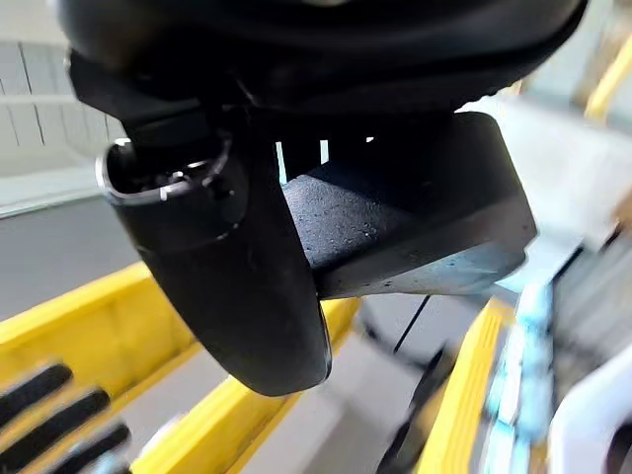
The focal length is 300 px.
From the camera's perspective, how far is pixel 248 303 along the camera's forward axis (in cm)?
7.0

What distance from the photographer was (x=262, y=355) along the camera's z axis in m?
0.081

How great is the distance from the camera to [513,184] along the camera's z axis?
8.1 centimetres

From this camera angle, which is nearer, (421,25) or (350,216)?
(421,25)

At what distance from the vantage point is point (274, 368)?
0.085 m

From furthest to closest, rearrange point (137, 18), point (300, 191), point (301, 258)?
point (300, 191) → point (301, 258) → point (137, 18)

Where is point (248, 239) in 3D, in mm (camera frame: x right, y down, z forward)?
(-14, -1, 62)

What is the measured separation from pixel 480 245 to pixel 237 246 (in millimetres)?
69

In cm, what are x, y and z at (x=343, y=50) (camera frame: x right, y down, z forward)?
(0.4, -3.2, 4.8)

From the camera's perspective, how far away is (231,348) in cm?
7.7

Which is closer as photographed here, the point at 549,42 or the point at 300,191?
the point at 549,42

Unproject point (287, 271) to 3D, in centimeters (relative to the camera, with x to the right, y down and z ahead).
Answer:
(-0.7, 0.6, 7.0)

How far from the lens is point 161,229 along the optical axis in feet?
0.190

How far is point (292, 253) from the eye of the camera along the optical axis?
7.2 centimetres

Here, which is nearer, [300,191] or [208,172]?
[208,172]

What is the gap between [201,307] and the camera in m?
0.070

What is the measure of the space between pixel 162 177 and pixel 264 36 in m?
0.032

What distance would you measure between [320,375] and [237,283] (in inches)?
1.81

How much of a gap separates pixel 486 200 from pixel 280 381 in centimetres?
7.7

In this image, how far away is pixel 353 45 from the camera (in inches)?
1.86

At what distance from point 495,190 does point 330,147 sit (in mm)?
50

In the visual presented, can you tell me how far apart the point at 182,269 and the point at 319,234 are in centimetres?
4.1

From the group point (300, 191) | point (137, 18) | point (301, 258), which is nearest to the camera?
point (137, 18)
